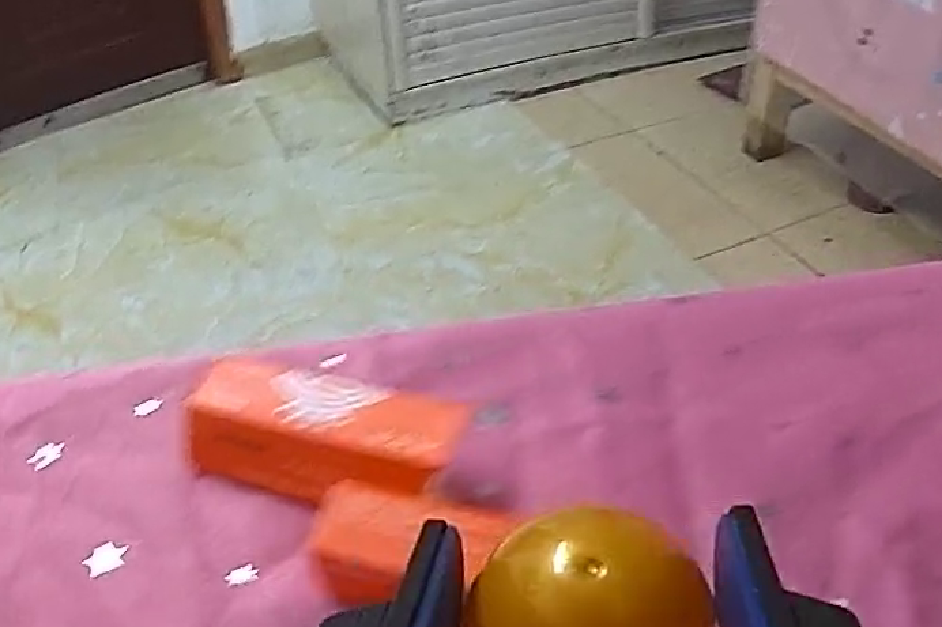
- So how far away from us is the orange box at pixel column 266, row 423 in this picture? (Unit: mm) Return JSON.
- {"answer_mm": 237}
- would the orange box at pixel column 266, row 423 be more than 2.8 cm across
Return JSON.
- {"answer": true}
